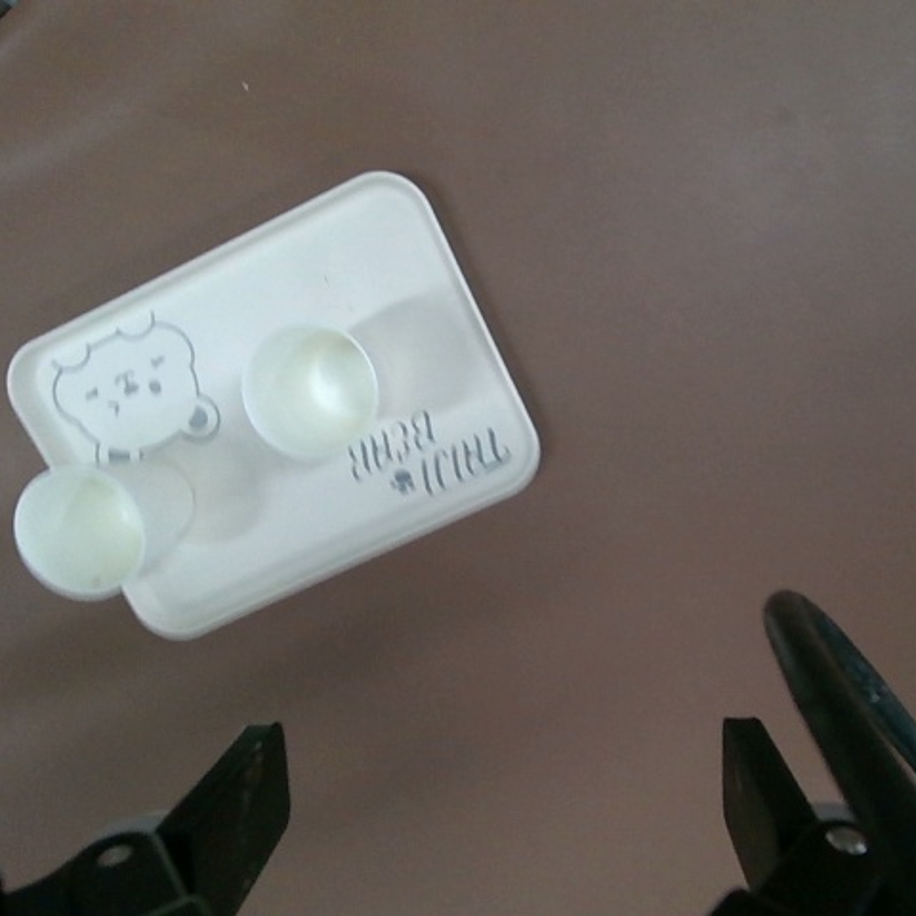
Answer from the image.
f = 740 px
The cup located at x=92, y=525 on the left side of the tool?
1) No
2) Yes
2
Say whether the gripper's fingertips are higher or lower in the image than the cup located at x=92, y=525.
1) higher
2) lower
2
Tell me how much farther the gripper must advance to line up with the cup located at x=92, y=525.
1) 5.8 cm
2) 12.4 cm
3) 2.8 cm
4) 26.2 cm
4
